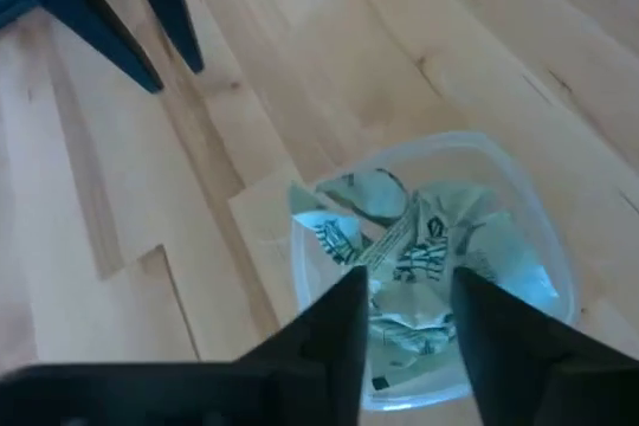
(1) How deep is the crumpled wrapper located at (407, 241) relative to the fingertips, in the gripper's pointing direction? Use meters.
Solution: 0.029 m
